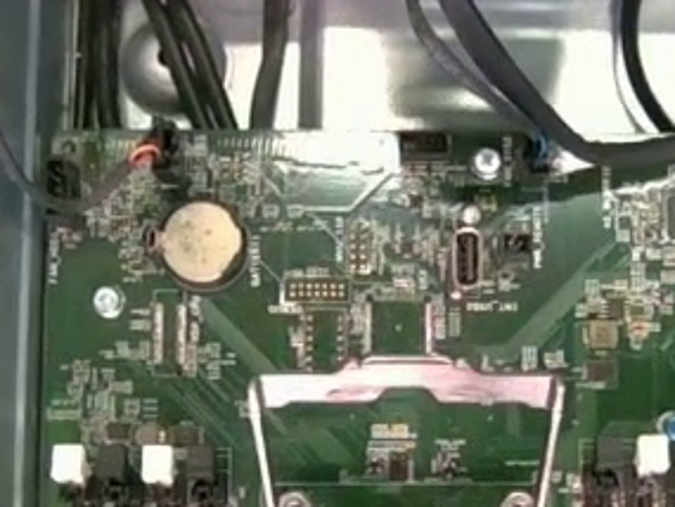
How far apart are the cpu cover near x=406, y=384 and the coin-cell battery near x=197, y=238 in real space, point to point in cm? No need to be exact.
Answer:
6
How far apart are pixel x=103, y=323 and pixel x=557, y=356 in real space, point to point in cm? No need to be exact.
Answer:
11
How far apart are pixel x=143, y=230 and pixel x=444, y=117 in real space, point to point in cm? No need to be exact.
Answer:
8
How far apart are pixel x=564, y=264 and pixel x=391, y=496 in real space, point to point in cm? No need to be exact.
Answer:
7
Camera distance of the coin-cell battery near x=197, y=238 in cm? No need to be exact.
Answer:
24
